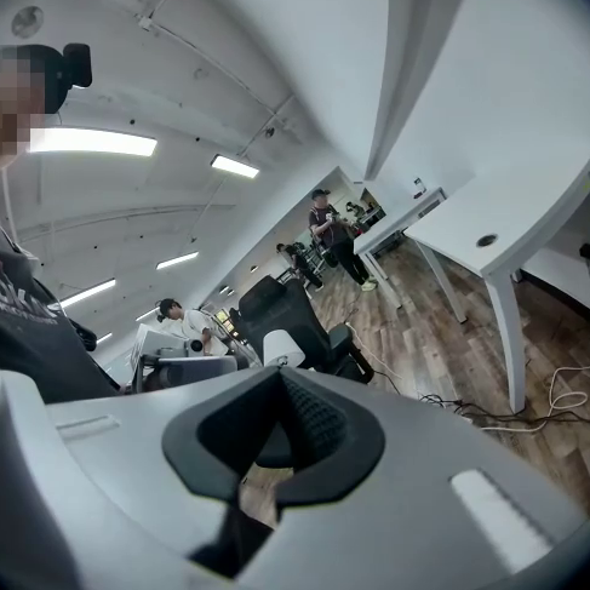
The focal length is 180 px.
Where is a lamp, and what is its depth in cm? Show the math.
Location: (281, 351)
Edges: (263, 348), (299, 348)
Size in pixels = 299 - 263 = 36 px
Physical size ≈ 18.0 cm
Depth = focal length * physical size / size in pixels = 180 * 18.0 / 36 = 90.0 cm
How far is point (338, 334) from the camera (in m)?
0.62
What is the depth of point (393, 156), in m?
1.62
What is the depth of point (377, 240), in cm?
156.0
